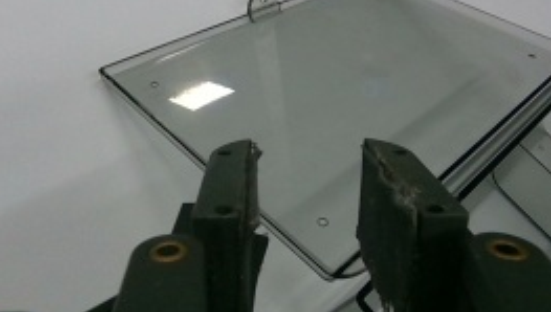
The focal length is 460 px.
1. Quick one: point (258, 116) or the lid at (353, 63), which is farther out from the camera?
the lid at (353, 63)
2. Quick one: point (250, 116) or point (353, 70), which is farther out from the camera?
point (353, 70)
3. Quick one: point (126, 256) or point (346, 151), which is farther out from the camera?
point (346, 151)
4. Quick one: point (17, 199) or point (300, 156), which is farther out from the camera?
point (300, 156)
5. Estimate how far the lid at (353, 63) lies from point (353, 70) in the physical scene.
approx. 0.5 centimeters
